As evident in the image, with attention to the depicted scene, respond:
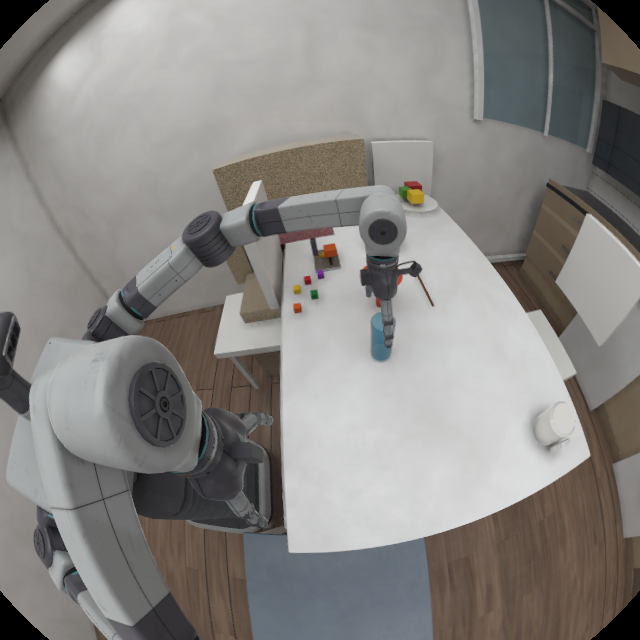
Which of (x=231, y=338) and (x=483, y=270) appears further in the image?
(x=231, y=338)

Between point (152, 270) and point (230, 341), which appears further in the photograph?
point (230, 341)

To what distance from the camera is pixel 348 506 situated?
449mm

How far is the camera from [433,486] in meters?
0.442

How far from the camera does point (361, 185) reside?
117.5 centimetres

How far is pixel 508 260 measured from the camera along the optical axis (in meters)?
1.834

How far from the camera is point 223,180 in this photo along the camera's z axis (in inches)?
42.57

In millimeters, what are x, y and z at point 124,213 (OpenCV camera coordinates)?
(-1377, -750, 1293)

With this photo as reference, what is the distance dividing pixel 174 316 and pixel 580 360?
3.336m

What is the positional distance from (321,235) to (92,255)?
196.4 cm

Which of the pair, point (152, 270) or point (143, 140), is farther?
point (143, 140)

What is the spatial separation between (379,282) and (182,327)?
2.023 meters

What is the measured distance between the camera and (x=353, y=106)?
1.012 m

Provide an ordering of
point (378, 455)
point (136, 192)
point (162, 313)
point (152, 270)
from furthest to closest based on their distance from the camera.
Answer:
point (162, 313), point (136, 192), point (378, 455), point (152, 270)

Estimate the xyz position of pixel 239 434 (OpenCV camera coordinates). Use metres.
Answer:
(-0.075, 0.107, 0.212)

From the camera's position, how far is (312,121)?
3.523 feet

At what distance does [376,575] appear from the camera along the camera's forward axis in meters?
0.499

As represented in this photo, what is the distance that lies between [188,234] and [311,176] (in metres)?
0.883

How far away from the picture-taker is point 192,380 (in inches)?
63.79

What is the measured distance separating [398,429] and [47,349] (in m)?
0.827

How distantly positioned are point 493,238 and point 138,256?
2.902 m

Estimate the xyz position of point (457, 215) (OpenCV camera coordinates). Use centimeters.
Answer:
(101.3, -77.0, 156.2)

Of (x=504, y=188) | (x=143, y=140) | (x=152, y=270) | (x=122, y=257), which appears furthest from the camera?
(x=122, y=257)
